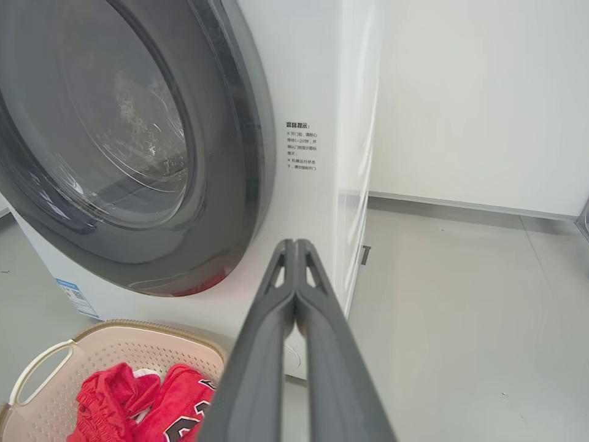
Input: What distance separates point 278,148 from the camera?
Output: 326 mm.
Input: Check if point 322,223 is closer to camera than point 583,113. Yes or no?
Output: Yes.
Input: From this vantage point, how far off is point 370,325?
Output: 692 mm.
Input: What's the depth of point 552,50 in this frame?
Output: 714 mm.
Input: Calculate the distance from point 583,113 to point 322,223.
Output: 836 mm.
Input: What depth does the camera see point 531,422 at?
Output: 485 mm.
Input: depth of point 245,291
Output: 452 mm.
